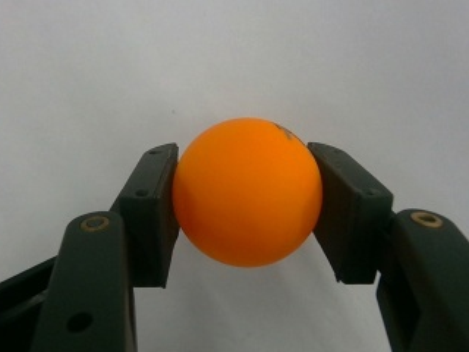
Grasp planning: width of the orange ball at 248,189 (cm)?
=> Somewhere near 4.2 cm.
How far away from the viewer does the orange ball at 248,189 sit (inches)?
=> Somewhere near 3.3 in.
